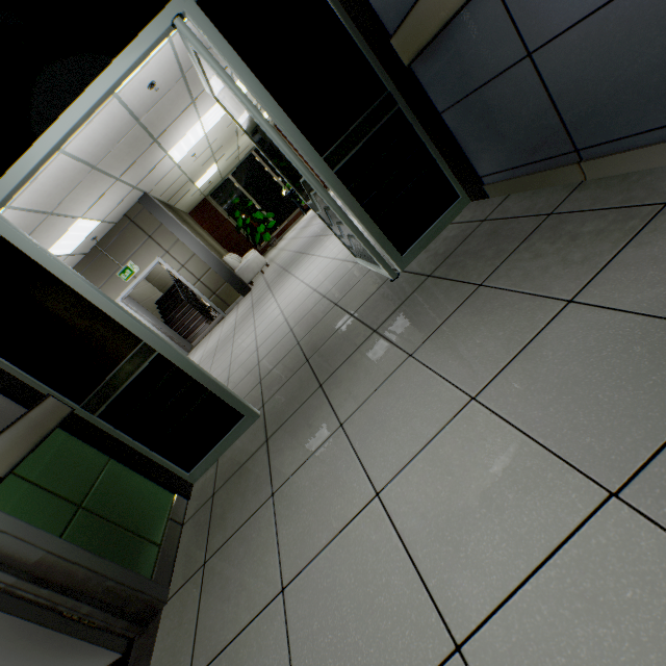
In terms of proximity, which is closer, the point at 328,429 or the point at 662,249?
the point at 662,249

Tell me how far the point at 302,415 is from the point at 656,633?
65.4 inches

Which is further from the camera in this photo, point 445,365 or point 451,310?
point 451,310

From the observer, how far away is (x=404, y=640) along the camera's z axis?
0.85m

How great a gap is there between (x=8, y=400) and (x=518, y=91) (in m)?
3.20

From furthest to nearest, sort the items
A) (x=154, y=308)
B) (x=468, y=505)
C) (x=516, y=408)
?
1. (x=154, y=308)
2. (x=516, y=408)
3. (x=468, y=505)

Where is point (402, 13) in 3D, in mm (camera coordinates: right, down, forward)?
(363, -1677, 1745)

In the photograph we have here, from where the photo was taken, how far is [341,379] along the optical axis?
203 cm

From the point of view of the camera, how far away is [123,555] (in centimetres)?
175

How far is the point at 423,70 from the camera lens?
1931 millimetres

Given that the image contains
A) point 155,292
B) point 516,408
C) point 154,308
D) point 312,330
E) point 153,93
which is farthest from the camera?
point 155,292

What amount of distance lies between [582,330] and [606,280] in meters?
0.23

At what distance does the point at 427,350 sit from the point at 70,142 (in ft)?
17.5

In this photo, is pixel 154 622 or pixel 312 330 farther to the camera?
pixel 312 330

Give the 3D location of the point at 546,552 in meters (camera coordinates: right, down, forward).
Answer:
(0.49, 0.51, 0.77)

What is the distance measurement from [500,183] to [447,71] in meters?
0.72

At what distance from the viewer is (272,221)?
13.4 m

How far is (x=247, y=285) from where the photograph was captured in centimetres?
892

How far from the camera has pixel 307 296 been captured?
13.4ft

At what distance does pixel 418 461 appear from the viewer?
1.20 m

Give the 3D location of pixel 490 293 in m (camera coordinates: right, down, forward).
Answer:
(0.75, -0.18, 1.58)

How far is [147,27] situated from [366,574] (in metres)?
2.75

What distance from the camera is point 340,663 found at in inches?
36.2
